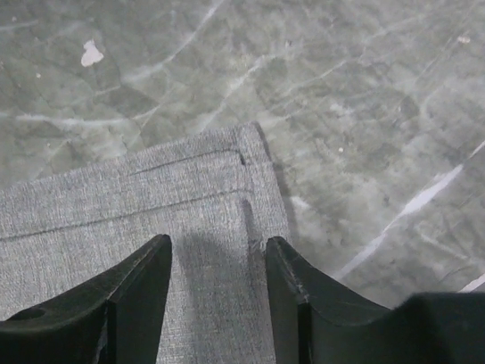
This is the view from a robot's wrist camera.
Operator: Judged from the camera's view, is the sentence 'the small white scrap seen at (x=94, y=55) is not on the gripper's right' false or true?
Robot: true
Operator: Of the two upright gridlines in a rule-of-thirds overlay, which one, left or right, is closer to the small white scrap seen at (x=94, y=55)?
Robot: left
